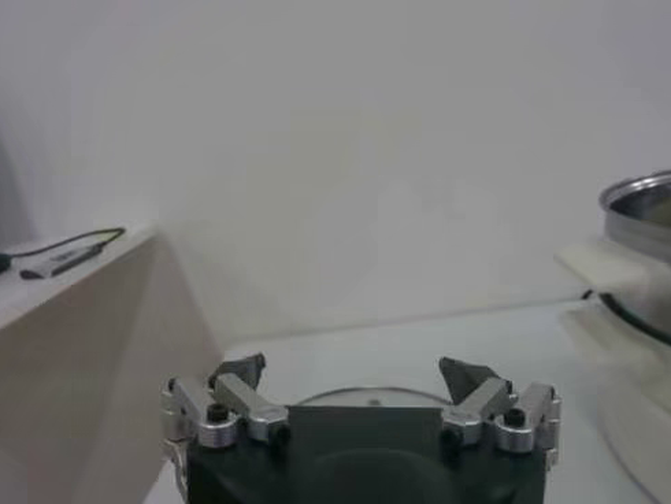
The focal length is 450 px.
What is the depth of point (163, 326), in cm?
72.9
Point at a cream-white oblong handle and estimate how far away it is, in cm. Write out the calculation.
Pixel: (625, 273)
Edges: (562, 249), (670, 293)
Size in the image = sqrt((670 - 562)**2 + (293 - 249)**2) = 117 px
Actual size ~ 7.6 cm
Distance from the camera = focal length * actual size / size in the image = 450 * 7.6 / 117 = 29.2 cm
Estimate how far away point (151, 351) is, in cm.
74.3
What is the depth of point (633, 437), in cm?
34.9
